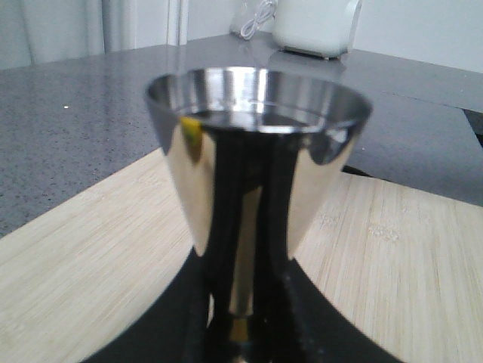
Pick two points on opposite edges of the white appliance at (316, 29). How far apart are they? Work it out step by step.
Actual span: about 20.5 cm
Opposite edges: (273, 29), (355, 29)
Span in pixels = 355 - 273 = 82 px
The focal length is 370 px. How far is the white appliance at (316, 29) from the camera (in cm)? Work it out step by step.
Depth = focal length * actual span / span in pixels = 370 * 20.5 / 82 = 92.5 cm
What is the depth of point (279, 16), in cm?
95.8
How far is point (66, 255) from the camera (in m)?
0.19
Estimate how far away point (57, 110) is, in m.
0.41
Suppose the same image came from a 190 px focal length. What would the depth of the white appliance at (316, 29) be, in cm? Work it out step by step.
Depth = focal length * actual span / span in pixels = 190 * 20.5 / 82 = 47.5 cm
